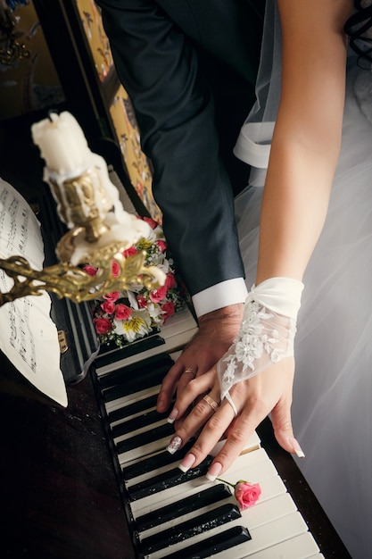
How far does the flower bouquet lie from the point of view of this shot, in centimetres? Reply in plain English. I'd estimate 79.6 centimetres.
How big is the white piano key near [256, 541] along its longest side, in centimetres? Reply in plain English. Best guess, 14.1 centimetres.
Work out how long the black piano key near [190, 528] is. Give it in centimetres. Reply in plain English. Looks like 9.2 centimetres.
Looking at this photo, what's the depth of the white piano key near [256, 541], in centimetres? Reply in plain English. 64.0 centimetres, roughly.
